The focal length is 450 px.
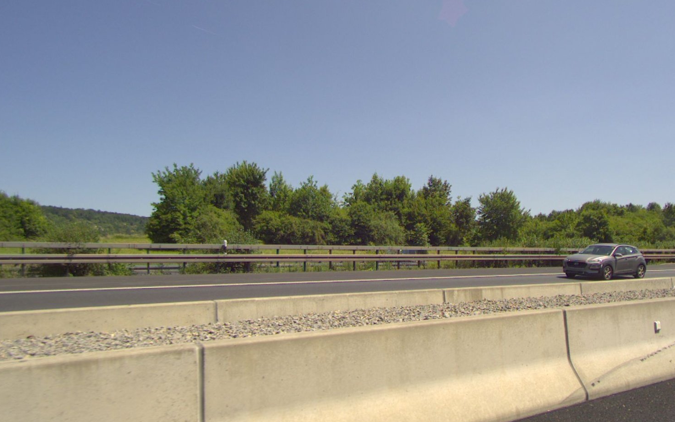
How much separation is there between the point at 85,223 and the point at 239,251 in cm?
582

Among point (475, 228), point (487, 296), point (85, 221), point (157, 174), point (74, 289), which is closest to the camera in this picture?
point (487, 296)

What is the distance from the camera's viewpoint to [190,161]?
141 ft

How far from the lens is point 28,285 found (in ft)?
39.4

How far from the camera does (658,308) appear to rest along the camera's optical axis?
526 centimetres

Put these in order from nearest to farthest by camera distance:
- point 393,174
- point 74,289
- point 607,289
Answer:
point 607,289
point 74,289
point 393,174

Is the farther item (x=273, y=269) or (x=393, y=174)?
(x=393, y=174)

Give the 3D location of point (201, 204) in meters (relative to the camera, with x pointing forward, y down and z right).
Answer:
(41.98, -0.54, -12.63)

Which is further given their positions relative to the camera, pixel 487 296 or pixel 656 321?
pixel 487 296

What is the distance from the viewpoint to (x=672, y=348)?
5.19 meters

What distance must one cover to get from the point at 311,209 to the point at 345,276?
30399mm

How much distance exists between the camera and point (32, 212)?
70.7m

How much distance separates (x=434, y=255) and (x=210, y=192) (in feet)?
98.8

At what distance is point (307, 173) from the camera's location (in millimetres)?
48107

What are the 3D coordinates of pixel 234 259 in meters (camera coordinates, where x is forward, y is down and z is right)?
(19.60, 2.03, -4.46)

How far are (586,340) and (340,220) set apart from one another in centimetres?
4147

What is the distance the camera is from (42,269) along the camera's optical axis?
15972 mm

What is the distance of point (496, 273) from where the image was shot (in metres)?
18.8

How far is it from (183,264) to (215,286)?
6.50 metres

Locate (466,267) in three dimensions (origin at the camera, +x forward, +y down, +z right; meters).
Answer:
(22.40, 2.72, 6.50)

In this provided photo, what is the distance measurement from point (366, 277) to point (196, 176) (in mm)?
30579

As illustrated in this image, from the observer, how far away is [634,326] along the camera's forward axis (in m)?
4.98
